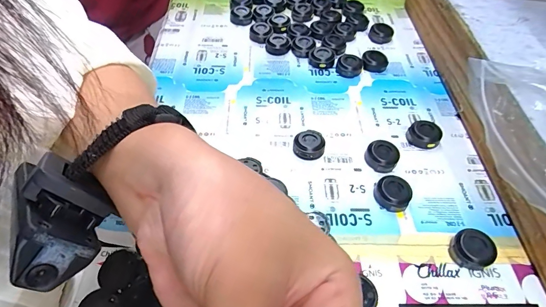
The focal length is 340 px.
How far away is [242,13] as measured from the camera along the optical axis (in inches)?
18.38

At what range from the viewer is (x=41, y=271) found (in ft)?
0.471

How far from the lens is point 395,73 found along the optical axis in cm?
41.3

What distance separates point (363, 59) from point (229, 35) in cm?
17.6

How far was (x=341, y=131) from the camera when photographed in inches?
13.67

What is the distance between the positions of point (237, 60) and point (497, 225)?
0.315 m

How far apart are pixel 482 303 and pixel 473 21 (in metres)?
0.280

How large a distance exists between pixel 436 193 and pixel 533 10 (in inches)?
10.08

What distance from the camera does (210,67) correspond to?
40.9 cm

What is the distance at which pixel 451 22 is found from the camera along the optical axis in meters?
0.386

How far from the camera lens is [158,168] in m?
0.128

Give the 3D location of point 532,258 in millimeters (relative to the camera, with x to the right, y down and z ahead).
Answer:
(197, 80, 264)

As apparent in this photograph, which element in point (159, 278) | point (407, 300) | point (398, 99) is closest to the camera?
point (159, 278)

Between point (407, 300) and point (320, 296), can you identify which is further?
point (407, 300)

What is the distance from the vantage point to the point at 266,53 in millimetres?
432

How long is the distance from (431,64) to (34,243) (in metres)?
0.431

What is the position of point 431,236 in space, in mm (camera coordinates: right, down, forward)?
(126, 67, 277)

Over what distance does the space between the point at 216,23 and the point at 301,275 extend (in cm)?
42.5

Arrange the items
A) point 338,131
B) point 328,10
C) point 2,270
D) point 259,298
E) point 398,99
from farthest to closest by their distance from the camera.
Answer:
point 328,10 → point 398,99 → point 338,131 → point 2,270 → point 259,298

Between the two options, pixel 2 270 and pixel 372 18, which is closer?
pixel 2 270

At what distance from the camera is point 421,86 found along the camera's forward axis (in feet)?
1.297

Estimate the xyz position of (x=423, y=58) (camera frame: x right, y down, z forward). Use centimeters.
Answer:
(18.5, -11.7, 42.8)

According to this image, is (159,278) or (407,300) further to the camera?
(407,300)
